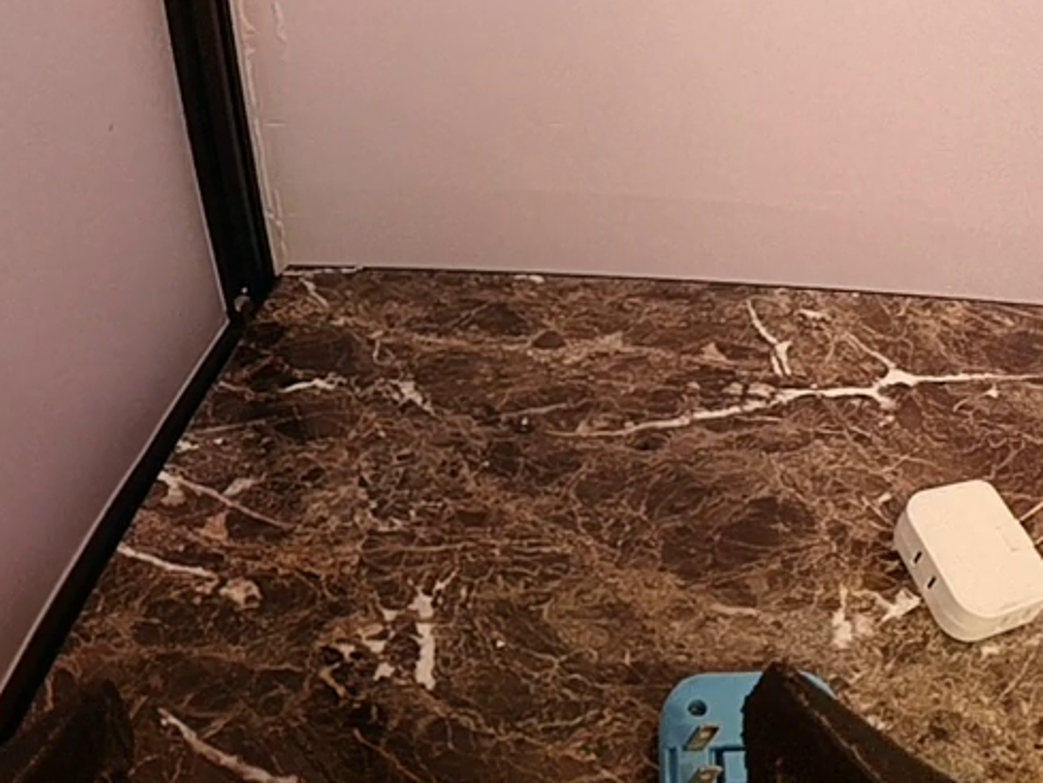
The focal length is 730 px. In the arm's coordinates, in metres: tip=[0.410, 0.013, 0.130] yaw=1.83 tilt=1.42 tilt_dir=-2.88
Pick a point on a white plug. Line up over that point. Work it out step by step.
White plug: pixel (984, 579)
Going straight down, the gripper lands: below the picture
Error right in the picture: about 0.197 m
Error up in the picture: about 0.075 m
Picture right, in the arm's axes = (cos(yaw), sin(yaw)) = (cos(1.83), sin(1.83)) = (-0.256, 0.967)
Picture up, in the arm's axes = (-sin(yaw), cos(yaw)) = (-0.967, -0.256)
Move = error right * picture right + error up * picture up = 0.197 * (-0.256, 0.967) + 0.075 * (-0.967, -0.256) = (-0.123, 0.171) m
Target = tip + move = (0.410, 0.013) + (-0.123, 0.171) = (0.287, 0.184) m
Distance to move = sqrt((-0.123)^2 + 0.171^2) = 0.211 m
Already lined up (within 0.02 m)? 0.211 >= 0.02, so no
